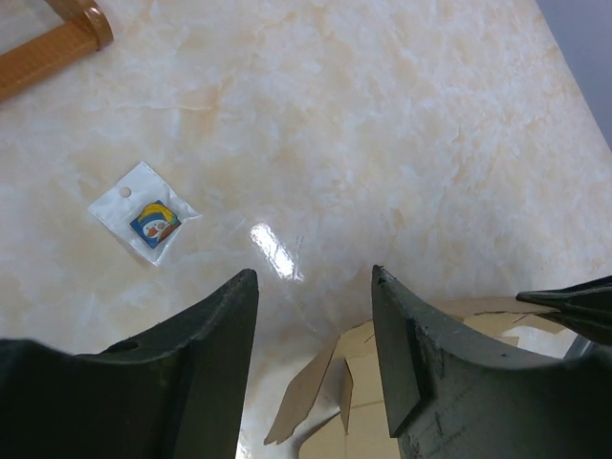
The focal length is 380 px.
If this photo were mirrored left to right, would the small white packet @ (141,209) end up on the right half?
Yes.
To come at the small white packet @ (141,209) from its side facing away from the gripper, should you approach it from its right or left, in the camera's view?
Left.
